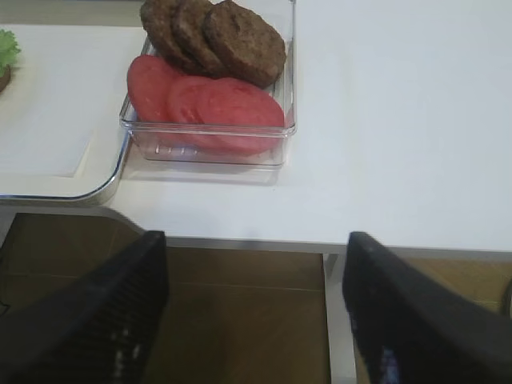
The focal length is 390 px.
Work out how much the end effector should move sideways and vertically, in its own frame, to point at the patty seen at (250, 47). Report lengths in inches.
0.2 in to the left, then 1.9 in up
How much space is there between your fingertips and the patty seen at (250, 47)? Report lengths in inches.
11.0 in
